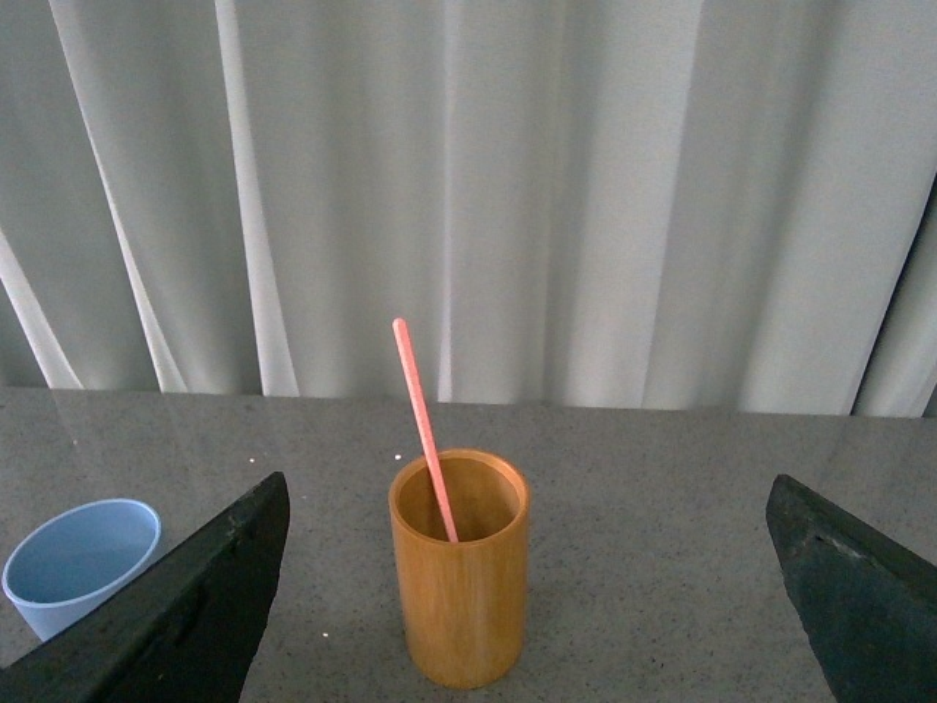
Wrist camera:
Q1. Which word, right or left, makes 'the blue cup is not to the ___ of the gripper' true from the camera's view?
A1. Right

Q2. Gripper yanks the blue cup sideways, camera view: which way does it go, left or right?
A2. Right

